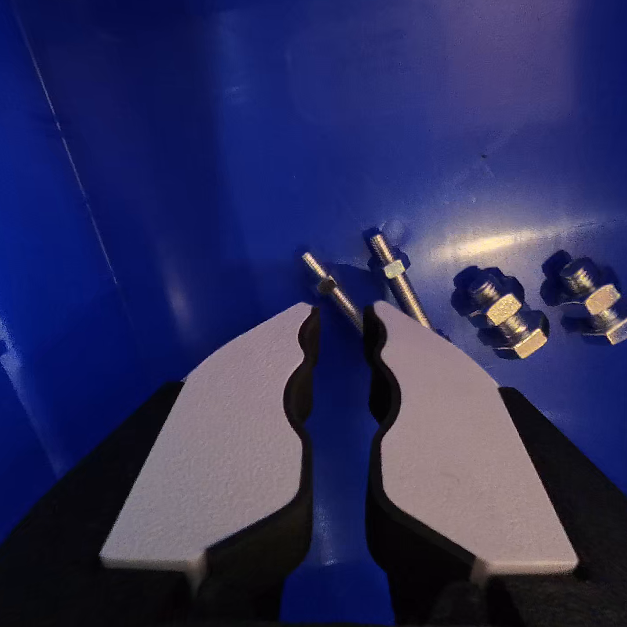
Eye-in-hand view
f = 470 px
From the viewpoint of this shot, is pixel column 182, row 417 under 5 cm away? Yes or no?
No.
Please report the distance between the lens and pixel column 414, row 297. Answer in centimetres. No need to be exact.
15 cm.
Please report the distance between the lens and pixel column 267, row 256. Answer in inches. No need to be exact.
6 in.
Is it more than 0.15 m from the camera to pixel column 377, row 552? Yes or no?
No.
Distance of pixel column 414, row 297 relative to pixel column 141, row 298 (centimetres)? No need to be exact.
9 cm.
